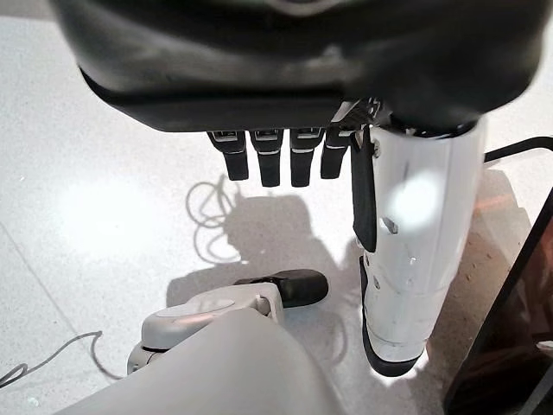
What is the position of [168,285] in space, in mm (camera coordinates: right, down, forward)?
(-214, 152, 516)

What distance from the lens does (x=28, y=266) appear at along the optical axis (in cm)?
51.1

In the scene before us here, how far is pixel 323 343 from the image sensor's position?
19.90 inches

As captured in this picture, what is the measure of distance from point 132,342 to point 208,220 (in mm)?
248

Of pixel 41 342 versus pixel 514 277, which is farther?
pixel 41 342

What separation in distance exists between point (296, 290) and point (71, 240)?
430mm

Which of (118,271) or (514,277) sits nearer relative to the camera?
(514,277)

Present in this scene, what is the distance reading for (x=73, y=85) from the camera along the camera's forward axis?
1.966ft

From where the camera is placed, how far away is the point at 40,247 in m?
0.519

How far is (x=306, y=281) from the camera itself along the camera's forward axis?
495mm

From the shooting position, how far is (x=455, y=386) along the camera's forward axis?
42.4 centimetres

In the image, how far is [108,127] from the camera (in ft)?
1.906

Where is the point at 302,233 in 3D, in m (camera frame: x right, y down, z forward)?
(0.037, 0.060, 0.555)

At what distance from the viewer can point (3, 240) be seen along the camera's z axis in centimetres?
51.9

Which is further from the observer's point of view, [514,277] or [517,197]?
[517,197]

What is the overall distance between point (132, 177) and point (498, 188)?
0.754 metres

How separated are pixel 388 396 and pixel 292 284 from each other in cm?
25.6

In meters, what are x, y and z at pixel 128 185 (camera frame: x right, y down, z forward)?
(-0.309, -0.035, 0.555)

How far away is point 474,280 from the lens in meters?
0.534

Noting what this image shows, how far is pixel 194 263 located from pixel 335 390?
33.6 centimetres

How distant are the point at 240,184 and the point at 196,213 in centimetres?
10.3
